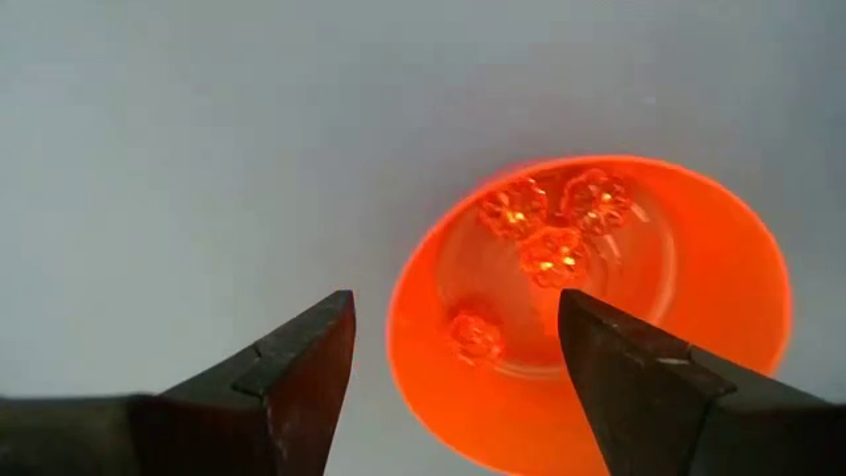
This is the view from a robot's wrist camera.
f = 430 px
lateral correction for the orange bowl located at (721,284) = Right.
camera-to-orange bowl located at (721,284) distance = 14.0 cm.
